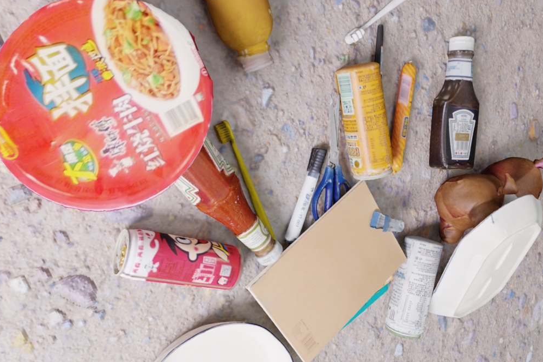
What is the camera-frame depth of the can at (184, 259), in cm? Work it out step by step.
Opposite edges: (114, 250), (241, 266)
Physical span across the line of sight ≈ 14.2 cm
Span in the image = √((241 - 114)² + (266 - 250)²) = 128 px
Focal length ≈ 500 px
Distance from the camera = focal length · physical span / span in the image = 500 · 14.2 / 128 = 55.5 cm
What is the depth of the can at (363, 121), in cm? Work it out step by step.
Opposite edges: (356, 64), (373, 179)
Physical span across the line of sight ≈ 15.3 cm
Span in the image = √((373 - 356)² + (179 - 64)²) = 116 px
Distance from the camera = focal length · physical span / span in the image = 500 · 15.3 / 116 = 65.9 cm
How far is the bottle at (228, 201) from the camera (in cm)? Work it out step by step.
Opposite edges: (193, 162), (275, 262)
Physical span across the line of sight ≈ 14.6 cm
Span in the image = √((275 - 193)² + (262 - 162)²) = 129 px
Distance from the camera = focal length · physical span / span in the image = 500 · 14.6 / 129 = 56.6 cm
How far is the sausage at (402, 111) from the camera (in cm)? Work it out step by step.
Opposite edges: (409, 61), (392, 173)
Physical span across the line of sight ≈ 16.2 cm
Span in the image = √((409 - 392)² + (173 - 61)²) = 113 px
Distance from the camera = focal length · physical span / span in the image = 500 · 16.2 / 113 = 71.7 cm
